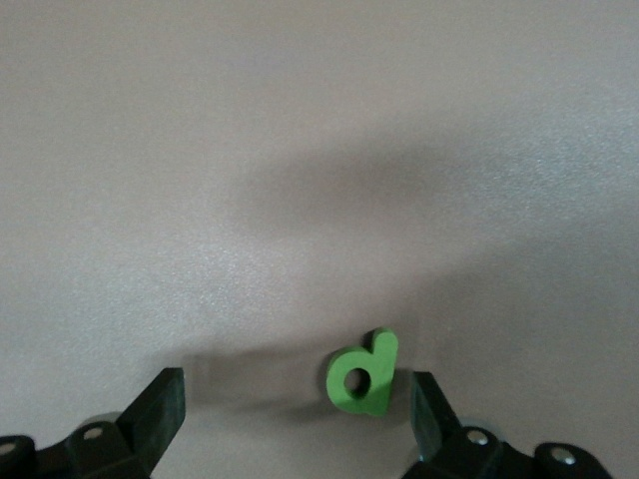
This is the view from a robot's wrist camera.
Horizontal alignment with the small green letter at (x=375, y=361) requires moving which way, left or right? Right.
